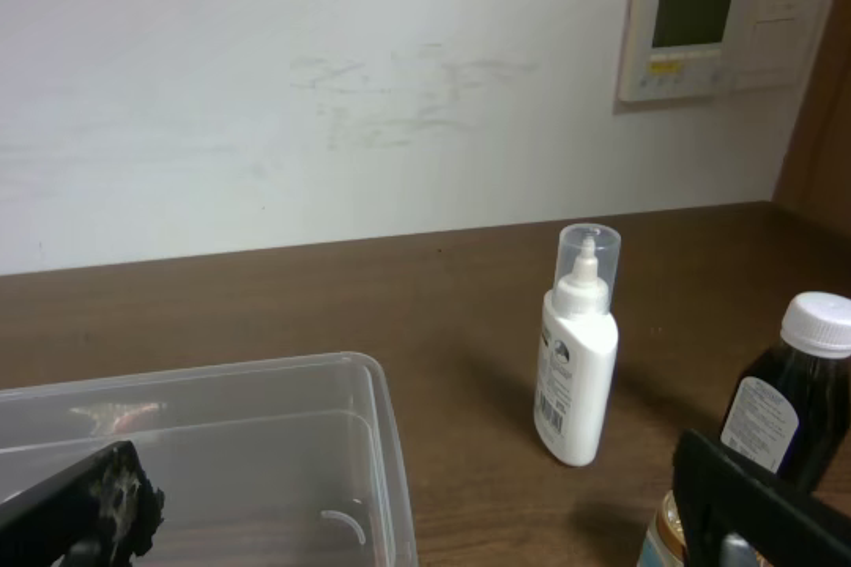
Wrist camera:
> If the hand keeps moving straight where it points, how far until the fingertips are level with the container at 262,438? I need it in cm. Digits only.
14
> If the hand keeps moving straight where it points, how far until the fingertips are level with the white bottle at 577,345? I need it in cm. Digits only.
16
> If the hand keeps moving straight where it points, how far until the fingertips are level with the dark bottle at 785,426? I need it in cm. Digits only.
13
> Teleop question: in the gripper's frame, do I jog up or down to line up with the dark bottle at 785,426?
down
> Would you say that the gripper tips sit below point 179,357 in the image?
Yes
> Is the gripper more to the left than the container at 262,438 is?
No
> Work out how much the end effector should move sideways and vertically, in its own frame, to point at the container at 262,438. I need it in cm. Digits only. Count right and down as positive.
-7, +12
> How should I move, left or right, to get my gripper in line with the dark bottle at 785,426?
right
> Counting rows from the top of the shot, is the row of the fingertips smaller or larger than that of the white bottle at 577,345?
Larger
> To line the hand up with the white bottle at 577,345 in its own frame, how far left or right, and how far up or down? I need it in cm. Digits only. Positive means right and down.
+10, +7
